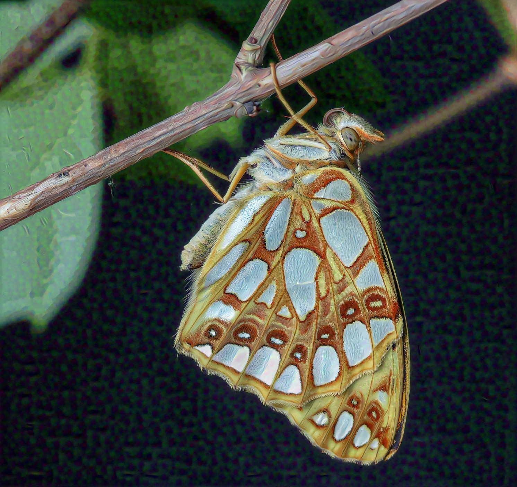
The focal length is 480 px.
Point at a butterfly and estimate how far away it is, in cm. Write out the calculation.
Location: (305, 292)
Opposite edges: (274, 75), (336, 456)
Apparent size = sqrt((336 - 274)**2 + (456 - 75)**2) = 386 px
Physical size ~ 2.8 cm
Distance from the camera = focal length * physical size / apparent size = 480 * 2.8 / 386 = 3.5 cm
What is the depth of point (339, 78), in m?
0.042
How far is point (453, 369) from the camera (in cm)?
4.4
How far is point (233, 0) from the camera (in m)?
0.042
